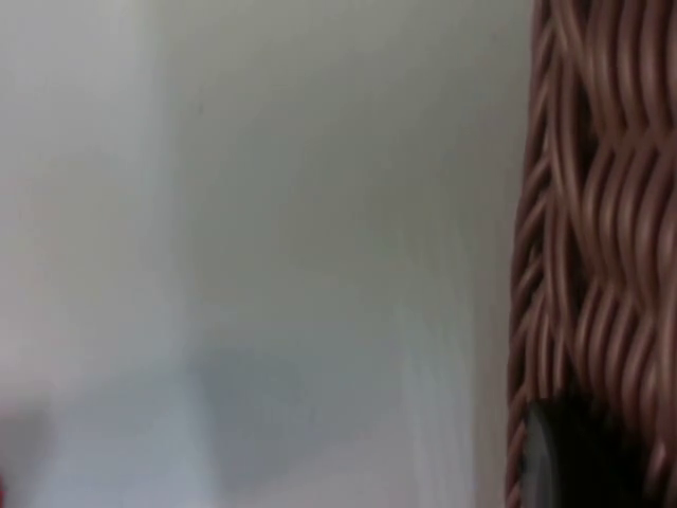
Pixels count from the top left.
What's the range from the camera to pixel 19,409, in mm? 141
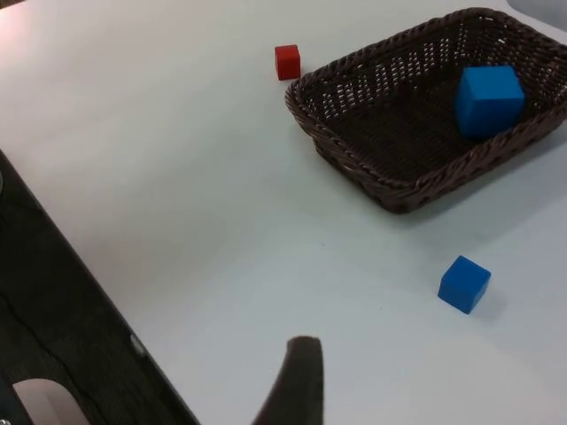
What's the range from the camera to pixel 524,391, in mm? 396
